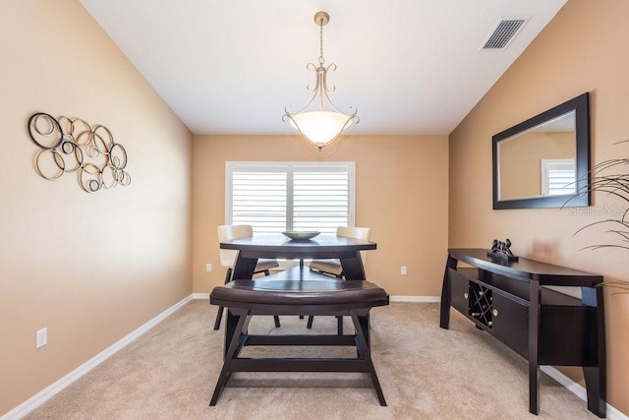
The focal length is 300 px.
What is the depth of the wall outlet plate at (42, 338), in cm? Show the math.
Opposite edges: (41, 328), (41, 347)
Physical span ≈ 11.3 cm
Apparent span = 347 - 328 = 19 px
Distance from the camera = focal length * physical span / apparent span = 300 * 11.3 / 19 = 178.4 cm
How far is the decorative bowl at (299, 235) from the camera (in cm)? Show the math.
Opposite edges: (282, 233), (320, 233)
Physical span ≈ 31.3 cm
Apparent span = 320 - 282 = 38 px
Distance from the camera = focal length * physical span / apparent span = 300 * 31.3 / 38 = 247.1 cm
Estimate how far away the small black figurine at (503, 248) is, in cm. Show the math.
Opposite edges: (489, 256), (517, 256)
Physical span ≈ 22.0 cm
Apparent span = 517 - 489 = 28 px
Distance from the camera = focal length * physical span / apparent span = 300 * 22.0 / 28 = 235.7 cm
